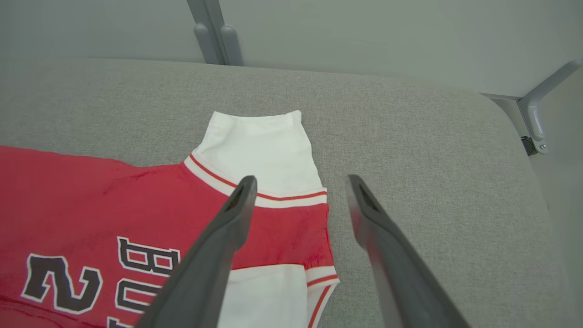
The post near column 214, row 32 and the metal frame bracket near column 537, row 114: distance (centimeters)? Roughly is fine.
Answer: Around 99 cm.
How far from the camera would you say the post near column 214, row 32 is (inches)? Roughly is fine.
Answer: Around 23 in.
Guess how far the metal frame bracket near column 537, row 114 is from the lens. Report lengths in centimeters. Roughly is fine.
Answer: Around 66 cm.
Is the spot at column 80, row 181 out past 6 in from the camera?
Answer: Yes.
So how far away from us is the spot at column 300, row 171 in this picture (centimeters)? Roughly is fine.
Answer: Around 24 cm.
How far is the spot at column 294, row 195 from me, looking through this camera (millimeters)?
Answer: Around 229 mm.
